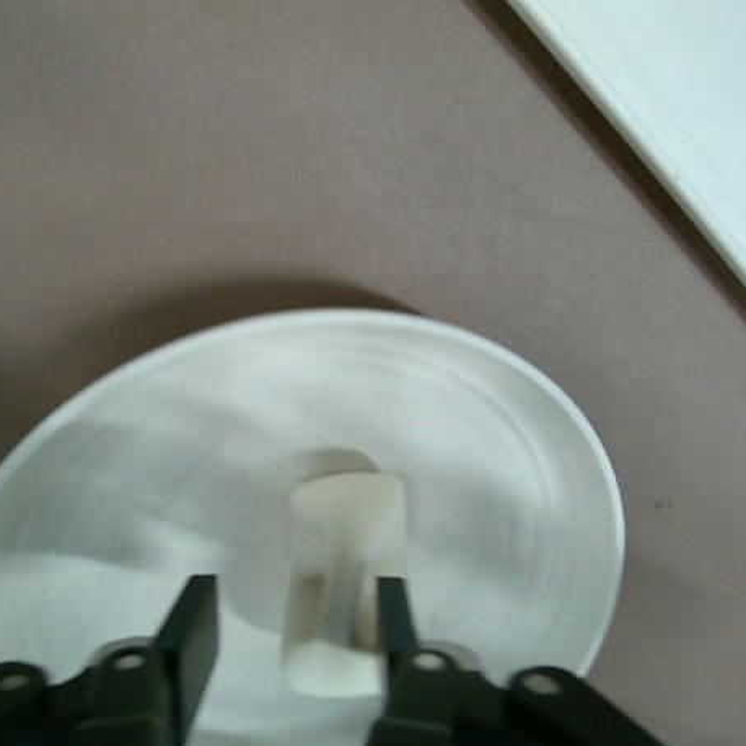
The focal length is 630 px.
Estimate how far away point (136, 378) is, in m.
0.14
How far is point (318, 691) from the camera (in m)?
0.15
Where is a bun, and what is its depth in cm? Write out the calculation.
Position in the image: (337, 564)
Edge pixels: (339, 698), (353, 472)
Span in pixels = sqrt((353 - 339)^2 + (698 - 472)^2) = 226 px
Actual span: about 5.5 cm
Depth = focal length * actual span / span in pixels = 630 * 5.5 / 226 = 15.3 cm
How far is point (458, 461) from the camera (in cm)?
17.2
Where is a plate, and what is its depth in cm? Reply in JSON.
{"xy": [461, 424], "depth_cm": 16.6}
